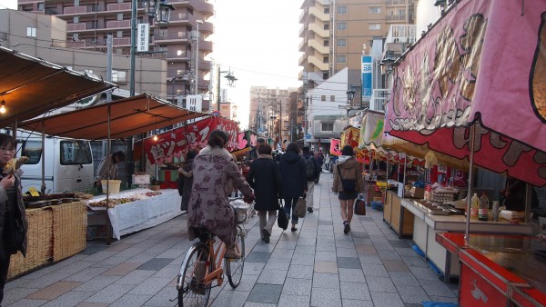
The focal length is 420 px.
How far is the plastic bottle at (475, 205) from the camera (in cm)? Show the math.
Edge pixels: (476, 193), (474, 218)
Actual size ≈ 36.1 cm
Size in pixels = √((476 - 474)² + (218 - 193)²) = 25 px
Depth = focal length × actual size / size in pixels = 420 × 36.1 / 25 = 606.5 cm
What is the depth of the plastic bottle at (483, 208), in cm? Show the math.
Edge pixels: (484, 192), (483, 220)
Actual size ≈ 38.9 cm
Size in pixels = √((484 - 483)² + (220 - 192)²) = 28 px
Depth = focal length × actual size / size in pixels = 420 × 38.9 / 28 = 583.5 cm
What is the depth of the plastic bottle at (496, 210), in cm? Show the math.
Edge pixels: (495, 200), (495, 221)
Actual size ≈ 28.3 cm
Size in pixels = 221 - 200 = 21 px
Depth = focal length × actual size / size in pixels = 420 × 28.3 / 21 = 566.0 cm
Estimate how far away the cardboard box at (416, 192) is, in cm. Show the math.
Edge pixels: (409, 192), (424, 192)
Actual size ≈ 32.3 cm
Size in pixels = 424 - 409 = 15 px
Depth = focal length × actual size / size in pixels = 420 × 32.3 / 15 = 904.4 cm
